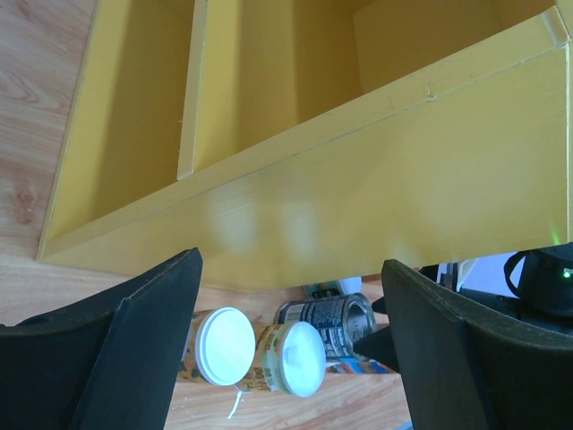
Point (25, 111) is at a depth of 11.3 inches.
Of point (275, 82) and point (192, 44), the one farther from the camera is point (275, 82).
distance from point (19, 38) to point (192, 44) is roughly 8.1 inches
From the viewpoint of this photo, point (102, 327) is 2.9 inches away.
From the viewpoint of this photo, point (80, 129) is 12.3 inches away.
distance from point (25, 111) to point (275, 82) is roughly 8.3 inches
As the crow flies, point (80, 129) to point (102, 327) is 11.8 inches.
